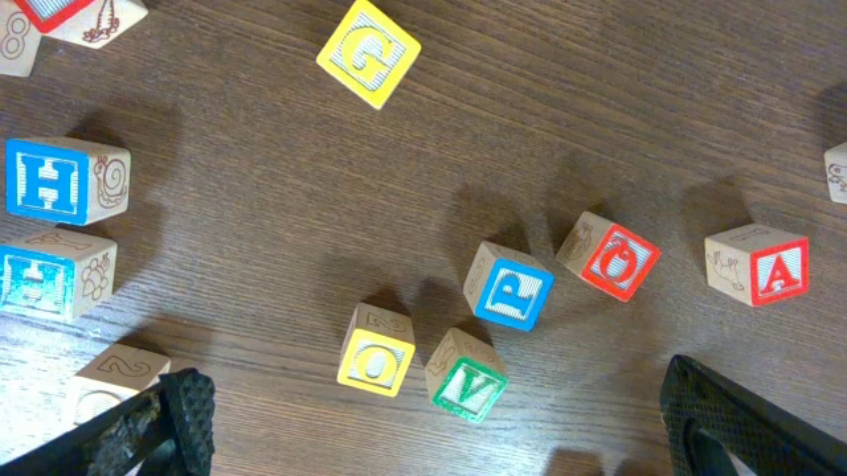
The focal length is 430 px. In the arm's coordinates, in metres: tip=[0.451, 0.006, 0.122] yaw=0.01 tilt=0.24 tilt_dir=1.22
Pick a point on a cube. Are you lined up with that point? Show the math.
Cube: at (368, 53)
Going straight down, the gripper lands at: (400, 247)
Gap right in the image ~ -0.014 m
Gap up in the image ~ 0.087 m
Image right, in the arm's axes = (cos(yaw), sin(yaw)) = (cos(0.01), sin(0.01)) = (1.000, 0.010)
Image up, in the arm's axes = (-sin(yaw), cos(yaw)) = (-0.010, 1.000)
Move = gap right * image right + gap up * image up = -0.014 * (1.000, 0.010) + 0.087 * (-0.010, 1.000) = (-0.015, 0.087) m
Goal = tip + move = (0.451, 0.006) + (-0.015, 0.087) = (0.436, 0.093) m
Distance to move = sqrt((-0.015)**2 + 0.087**2) = 0.088 m
Lined up (within 0.02 m)? 0.088 >= 0.02, so no
